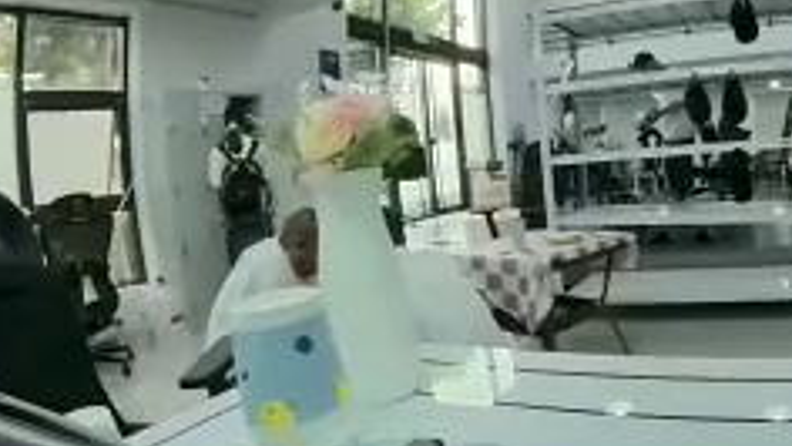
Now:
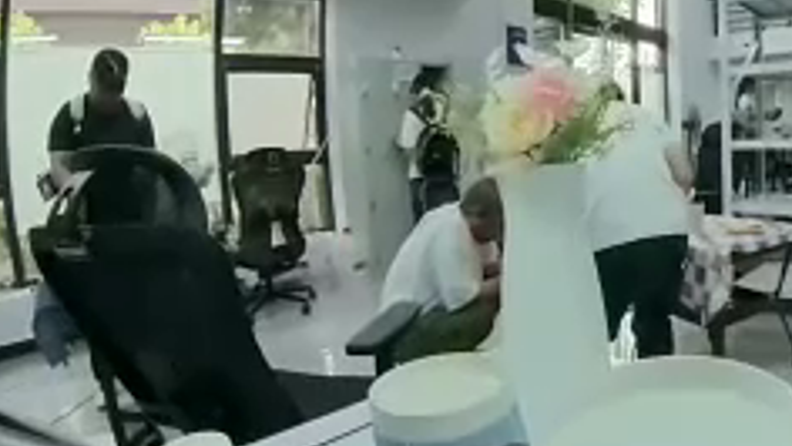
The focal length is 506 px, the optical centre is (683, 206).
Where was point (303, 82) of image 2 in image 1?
[106, 119]
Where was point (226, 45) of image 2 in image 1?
[26, 80]
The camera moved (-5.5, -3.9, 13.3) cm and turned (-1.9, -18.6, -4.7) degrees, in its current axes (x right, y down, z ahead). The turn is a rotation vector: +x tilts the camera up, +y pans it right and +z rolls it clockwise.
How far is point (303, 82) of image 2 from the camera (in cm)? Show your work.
Match in image 1: (106, 119)
Lens distortion: too large to triangulate
Depth by eye ~ 386.0 cm
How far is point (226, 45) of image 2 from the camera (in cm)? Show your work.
Match in image 1: (26, 80)
Lens distortion: too large to triangulate
Depth by eye ~ 320.1 cm
